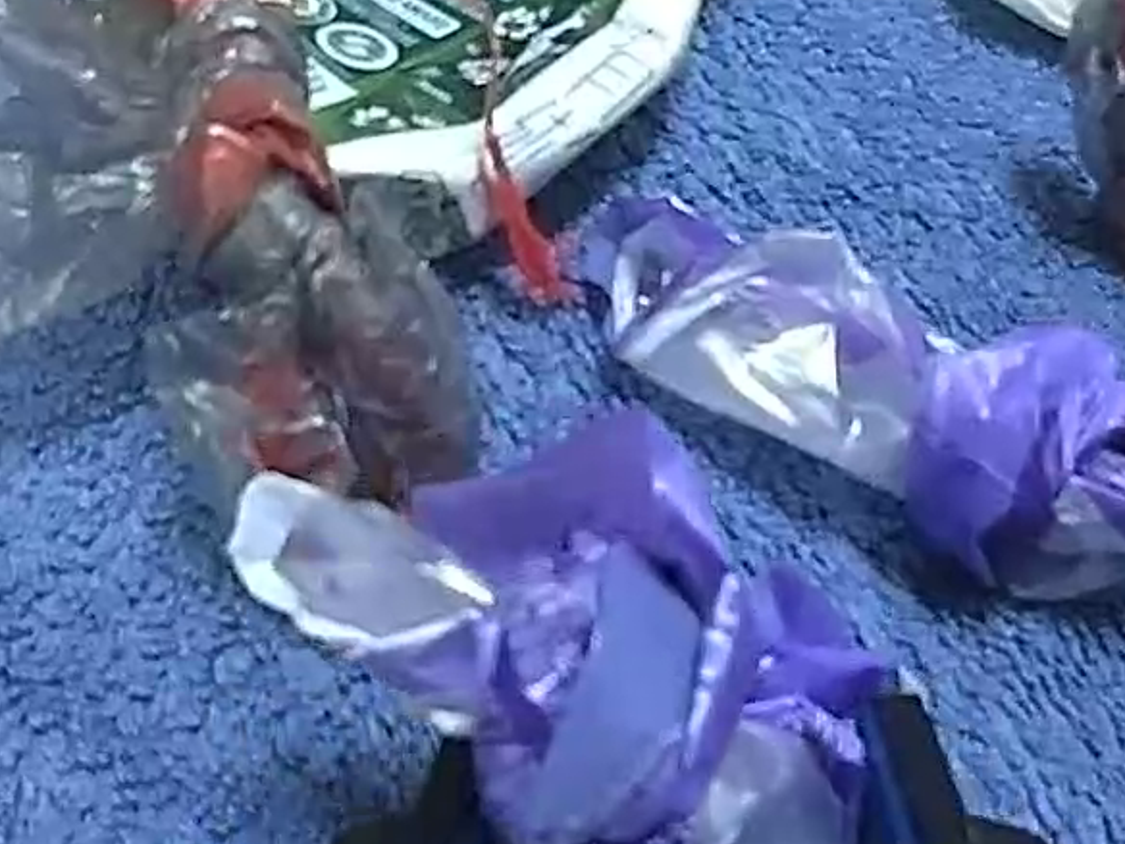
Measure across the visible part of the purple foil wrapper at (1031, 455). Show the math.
Actual span ≈ 3.5 cm
Opposite edges: (1007, 589), (1055, 327)
Span in pixels = √((1055 − 1007)² + (589 − 327)²) = 266 px
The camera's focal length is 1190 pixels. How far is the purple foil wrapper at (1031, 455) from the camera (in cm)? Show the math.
Distance = focal length × actual span ÷ span in pixels = 1190 × 3.5 ÷ 266 = 15.7 cm
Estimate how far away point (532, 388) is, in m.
0.159
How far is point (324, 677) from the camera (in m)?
0.128
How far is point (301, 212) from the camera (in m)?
0.112
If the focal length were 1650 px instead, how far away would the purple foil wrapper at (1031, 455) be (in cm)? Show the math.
Distance = focal length × actual span ÷ span in pixels = 1650 × 3.5 ÷ 266 = 21.7 cm
